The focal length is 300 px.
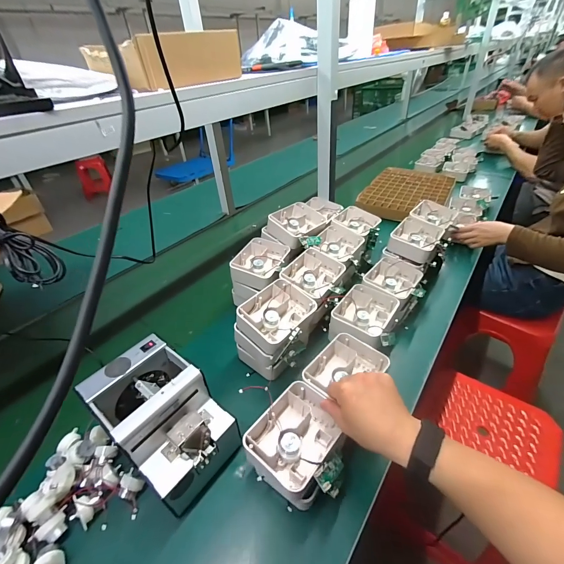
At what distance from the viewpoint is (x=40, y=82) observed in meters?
0.41

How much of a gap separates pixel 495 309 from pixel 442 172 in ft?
2.05

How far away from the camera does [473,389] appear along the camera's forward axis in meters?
0.80

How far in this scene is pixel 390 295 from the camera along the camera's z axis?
615mm

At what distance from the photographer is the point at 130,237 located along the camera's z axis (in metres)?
1.08

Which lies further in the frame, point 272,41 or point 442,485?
point 272,41

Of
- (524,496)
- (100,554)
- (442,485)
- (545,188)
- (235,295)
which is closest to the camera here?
(524,496)

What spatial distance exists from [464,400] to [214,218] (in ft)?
3.30

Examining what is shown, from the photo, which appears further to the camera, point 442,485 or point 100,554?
point 100,554

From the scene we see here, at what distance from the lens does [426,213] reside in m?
0.81

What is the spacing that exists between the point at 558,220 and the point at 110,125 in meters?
1.09

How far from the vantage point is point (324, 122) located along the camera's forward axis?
29.75 inches

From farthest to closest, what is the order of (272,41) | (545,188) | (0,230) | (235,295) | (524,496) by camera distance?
(545,188) → (272,41) → (235,295) → (0,230) → (524,496)

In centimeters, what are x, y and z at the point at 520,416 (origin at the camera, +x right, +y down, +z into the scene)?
(59.1, 33.2, 73.6)

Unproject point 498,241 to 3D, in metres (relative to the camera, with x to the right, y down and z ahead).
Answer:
(0.588, -0.110, 0.808)

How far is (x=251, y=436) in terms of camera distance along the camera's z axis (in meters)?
0.41

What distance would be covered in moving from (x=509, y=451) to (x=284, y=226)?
2.389ft

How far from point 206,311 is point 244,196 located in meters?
0.96

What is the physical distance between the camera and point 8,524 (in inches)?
14.61

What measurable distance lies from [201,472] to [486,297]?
1.03m

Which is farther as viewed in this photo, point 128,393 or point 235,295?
point 235,295

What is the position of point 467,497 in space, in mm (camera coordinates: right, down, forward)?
(182, 212, 292)

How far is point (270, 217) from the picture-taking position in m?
0.70
